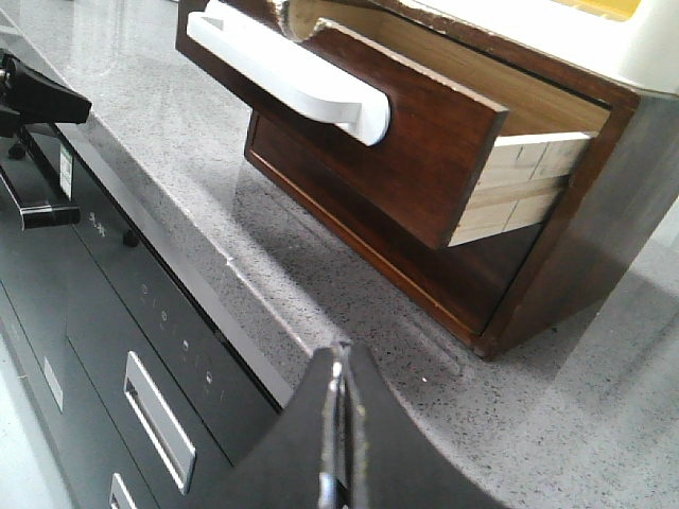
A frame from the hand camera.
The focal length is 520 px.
The surface at column 270, row 20 is how far from the surface at column 56, row 296? Roughly is fine. Reply in plain English.
Answer: About 63 centimeters.
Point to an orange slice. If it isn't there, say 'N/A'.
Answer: N/A
